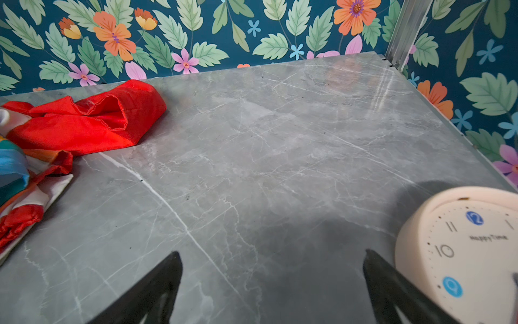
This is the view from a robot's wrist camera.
Q: To push the hood at pixel (84,121) off the farther of the photo's left and right edges, which side of it do I poke, left or right?
a) left
b) right
A: a
Q: Starting from the centre of the picture, which direction leads toward the cream alarm clock at pixel (462,247), left or right?
a) left
b) right
A: b
Q: Trimming the picture from its left side, which would disappear sooner: the hood at pixel (84,121) or the cream alarm clock at pixel (462,247)?
a) the cream alarm clock
b) the hood
A: b
Q: With a gradient filter shading the lower part of the frame, which of the hood at pixel (84,121) or the cream alarm clock at pixel (462,247) receives heavier shading?
a) the hood
b) the cream alarm clock
A: b
Q: Should the photographer's focus distance for the hood at pixel (84,121) be set farther or nearer compared with that for the cream alarm clock at pixel (462,247)?
a) nearer
b) farther
A: b
Q: When rendering a z-buffer whose values increase with distance from the camera, which has the smaller value, the hood at pixel (84,121) or the cream alarm clock at pixel (462,247)?
a) the hood
b) the cream alarm clock
A: b
